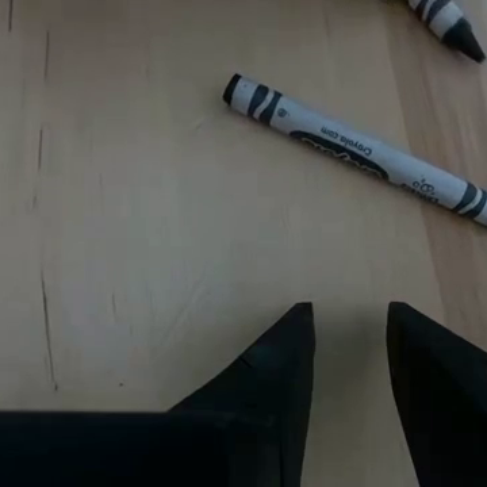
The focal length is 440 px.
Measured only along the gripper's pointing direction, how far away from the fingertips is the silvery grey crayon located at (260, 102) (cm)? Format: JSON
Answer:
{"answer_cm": 2.0}
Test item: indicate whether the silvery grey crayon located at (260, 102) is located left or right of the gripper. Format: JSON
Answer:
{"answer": "left"}
